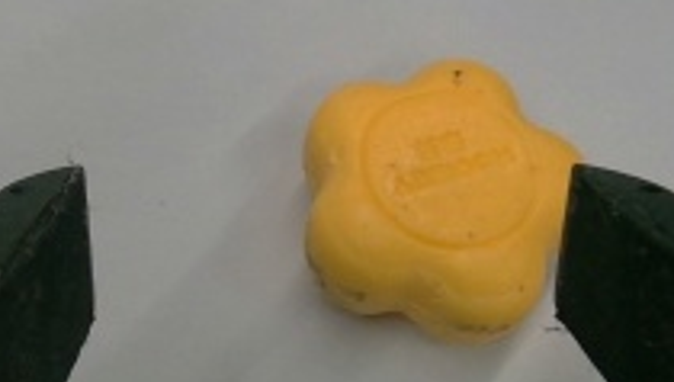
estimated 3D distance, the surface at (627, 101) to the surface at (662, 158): 1.9 centimeters
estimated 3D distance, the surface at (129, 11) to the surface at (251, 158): 6.4 centimeters
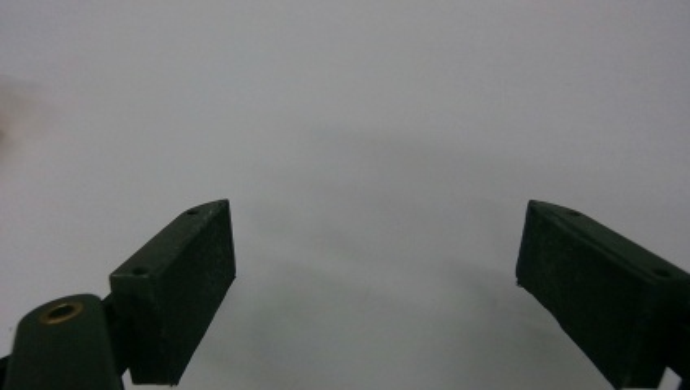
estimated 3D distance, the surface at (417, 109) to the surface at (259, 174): 7.8 centimeters
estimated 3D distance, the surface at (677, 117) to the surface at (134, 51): 26.9 centimeters
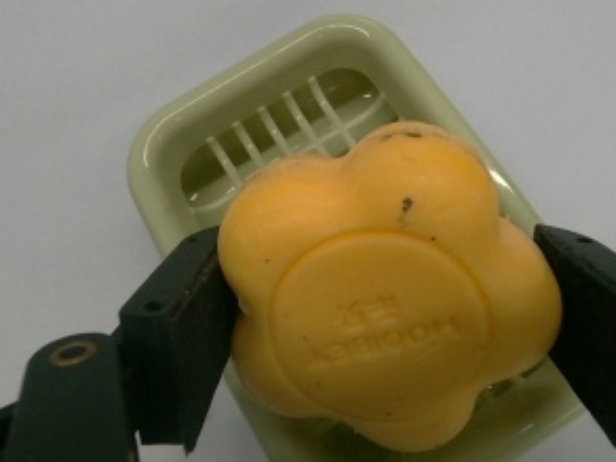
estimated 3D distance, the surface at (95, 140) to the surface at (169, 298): 11.7 centimeters
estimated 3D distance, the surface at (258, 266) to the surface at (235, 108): 7.3 centimeters
